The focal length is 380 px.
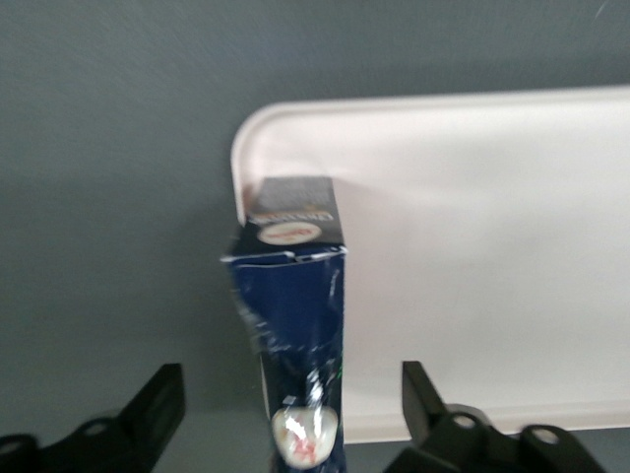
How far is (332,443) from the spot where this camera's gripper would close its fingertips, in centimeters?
3.6

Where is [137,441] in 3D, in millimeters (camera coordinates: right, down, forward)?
(-54, 60, 114)

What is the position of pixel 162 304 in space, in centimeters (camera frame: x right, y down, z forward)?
(-10.7, 4.3, 26.2)

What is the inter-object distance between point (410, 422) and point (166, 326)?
19.7 centimetres

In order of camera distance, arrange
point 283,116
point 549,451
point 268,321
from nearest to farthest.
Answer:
point 549,451 < point 268,321 < point 283,116

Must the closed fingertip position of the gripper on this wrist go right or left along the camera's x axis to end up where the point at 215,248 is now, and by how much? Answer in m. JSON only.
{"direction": "left", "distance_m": 0.053}

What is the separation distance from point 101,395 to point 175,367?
19.6cm

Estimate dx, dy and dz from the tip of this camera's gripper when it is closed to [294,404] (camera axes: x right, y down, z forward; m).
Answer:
(0.004, 0.004, -0.032)

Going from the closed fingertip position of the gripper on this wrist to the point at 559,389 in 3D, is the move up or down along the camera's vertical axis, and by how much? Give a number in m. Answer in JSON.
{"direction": "down", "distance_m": 0.067}

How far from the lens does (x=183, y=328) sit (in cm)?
27.1

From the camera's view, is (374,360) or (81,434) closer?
(81,434)

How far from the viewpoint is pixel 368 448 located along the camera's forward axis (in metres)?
0.329

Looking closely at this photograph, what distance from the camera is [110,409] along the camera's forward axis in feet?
0.977

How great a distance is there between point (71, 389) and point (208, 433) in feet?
0.359

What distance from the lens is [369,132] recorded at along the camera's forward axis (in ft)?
0.698

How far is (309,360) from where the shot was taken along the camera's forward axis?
126mm

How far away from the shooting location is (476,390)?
30.0 centimetres

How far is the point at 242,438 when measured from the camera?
0.313 metres

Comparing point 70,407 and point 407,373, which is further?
point 70,407

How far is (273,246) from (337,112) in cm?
11.7

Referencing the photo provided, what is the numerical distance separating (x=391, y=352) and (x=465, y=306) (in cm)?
6.2

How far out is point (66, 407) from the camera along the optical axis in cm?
29.5

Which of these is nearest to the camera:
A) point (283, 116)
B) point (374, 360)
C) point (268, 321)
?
point (268, 321)

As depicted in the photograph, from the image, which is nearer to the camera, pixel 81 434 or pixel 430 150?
pixel 81 434

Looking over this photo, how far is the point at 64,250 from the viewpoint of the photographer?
245 millimetres

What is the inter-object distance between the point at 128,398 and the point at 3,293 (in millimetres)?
115

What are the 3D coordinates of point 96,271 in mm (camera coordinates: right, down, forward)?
(-146, 20, 252)
